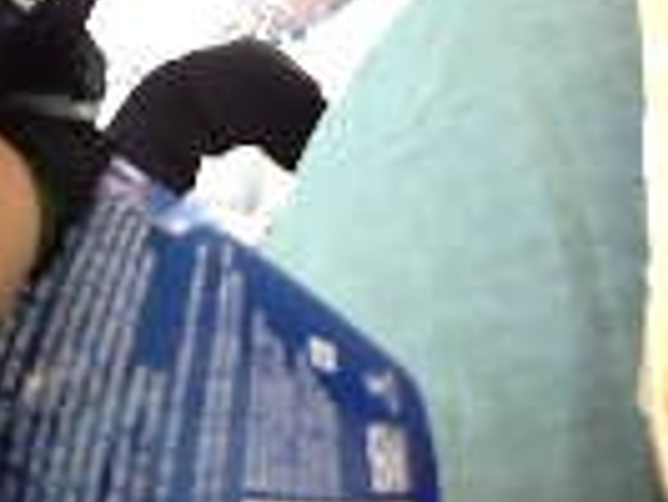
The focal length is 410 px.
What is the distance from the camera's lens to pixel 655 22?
0.104m

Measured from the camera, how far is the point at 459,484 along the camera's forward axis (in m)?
0.125

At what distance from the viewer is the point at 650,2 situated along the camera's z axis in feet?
0.349

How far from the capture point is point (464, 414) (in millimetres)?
135
